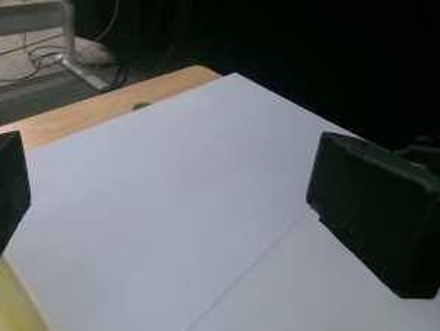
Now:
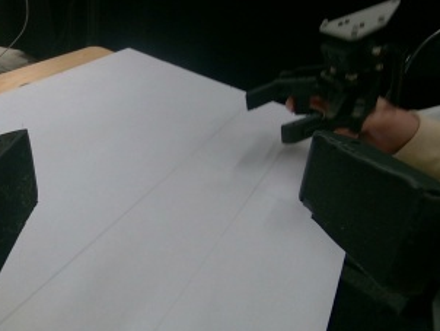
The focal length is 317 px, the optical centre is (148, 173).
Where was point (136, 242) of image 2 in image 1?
[264, 301]
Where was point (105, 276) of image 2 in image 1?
out of view
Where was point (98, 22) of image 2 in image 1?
[185, 26]
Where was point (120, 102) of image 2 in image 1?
[233, 137]
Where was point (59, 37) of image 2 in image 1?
[142, 36]
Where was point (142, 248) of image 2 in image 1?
[271, 309]
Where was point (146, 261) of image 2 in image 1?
[276, 324]
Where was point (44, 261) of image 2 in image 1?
[182, 308]
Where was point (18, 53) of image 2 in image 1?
[99, 46]
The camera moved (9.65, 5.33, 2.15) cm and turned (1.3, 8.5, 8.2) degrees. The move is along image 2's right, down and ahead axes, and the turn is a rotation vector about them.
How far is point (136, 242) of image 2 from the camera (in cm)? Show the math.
Match in image 1: (264, 301)
Lens distortion: small
Without the rotation = (264, 301) rotated by (-1.3, -8.5, -8.2) degrees = (231, 289)
Shift in x = 231 - 136 = 95 px
Pixels from centre = 231 - 148 = 83 px
Depth = (focal length * move right - pixels from centre * move ahead) / shift = (317 * 9.65 - 83 * 2.15) / 95 = (3059.05 - 178.45) / 95 = 2880.6 / 95 = 30.3 cm
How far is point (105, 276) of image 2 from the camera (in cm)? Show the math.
Match in image 1: out of view, so can't triangulate
Depth by eye: about 26.9 cm
